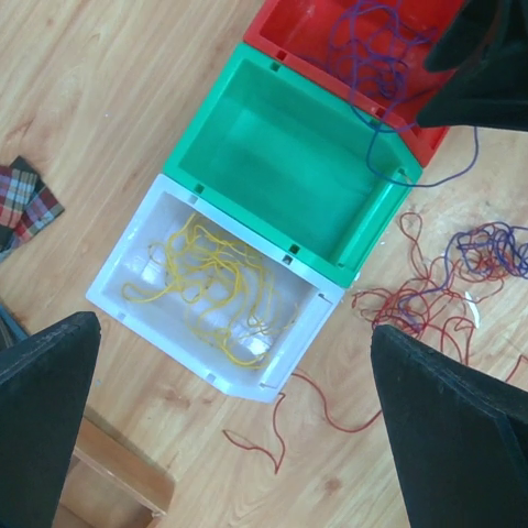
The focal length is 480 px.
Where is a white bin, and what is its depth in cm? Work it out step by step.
Location: (309, 294)
Opposite edges: (123, 235), (303, 354)
Apparent size = sqrt((303 - 123)^2 + (354 - 235)^2) = 216 px
True size ≈ 18.3 cm
Depth = focal length * true size / apparent size = 480 * 18.3 / 216 = 40.7 cm
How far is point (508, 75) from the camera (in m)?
0.255
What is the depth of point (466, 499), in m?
0.086
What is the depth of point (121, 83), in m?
0.465
